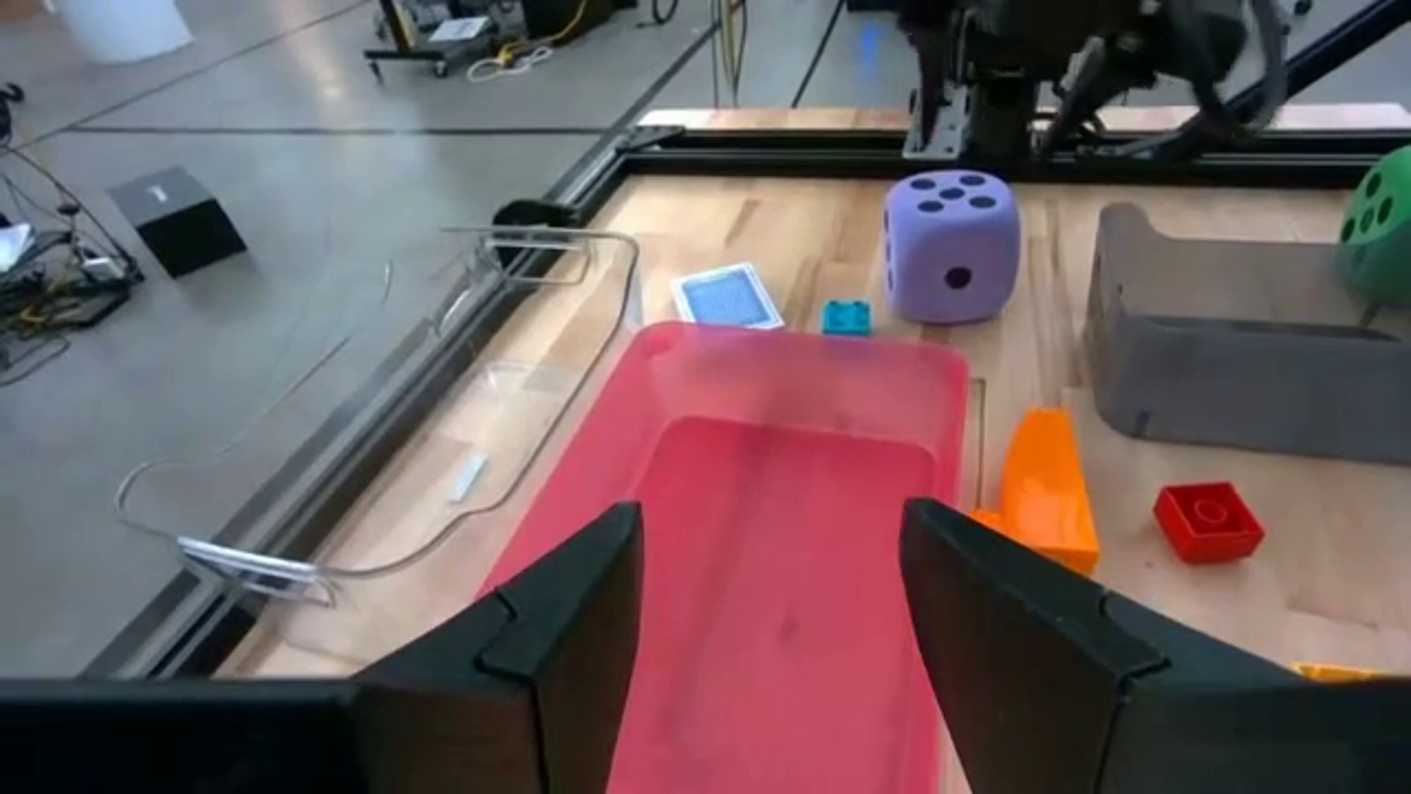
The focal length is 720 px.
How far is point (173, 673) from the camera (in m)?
0.34
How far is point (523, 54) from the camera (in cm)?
413.9
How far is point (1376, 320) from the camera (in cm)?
42.3
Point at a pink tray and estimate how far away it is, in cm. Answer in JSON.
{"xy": [772, 433], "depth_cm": 43.6}
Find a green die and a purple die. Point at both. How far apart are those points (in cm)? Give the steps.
Green die: pixel (1374, 254), depth ≈ 42.9 cm
Purple die: pixel (953, 210), depth ≈ 45.1 cm
Offset across the image ≈ 25.1 cm
Depth offset = 45.1 − 42.9 = 2.2 cm
Total distance = √(offset across the image² + depth offset²) = √(25.1² + 2.2²) = 25.2 cm
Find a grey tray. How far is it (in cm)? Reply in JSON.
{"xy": [1246, 360], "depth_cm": 34.7}
